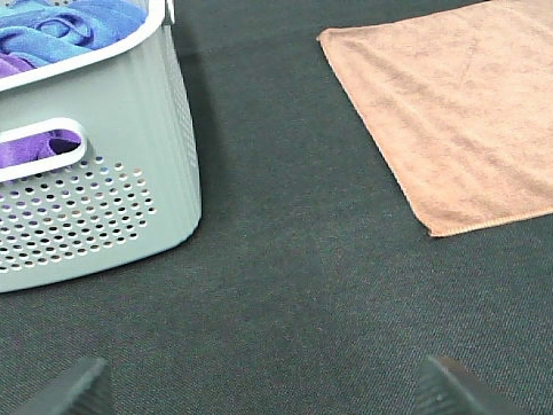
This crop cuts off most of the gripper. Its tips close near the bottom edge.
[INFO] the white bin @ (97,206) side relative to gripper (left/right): Left.
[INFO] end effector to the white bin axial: 30.1 cm.
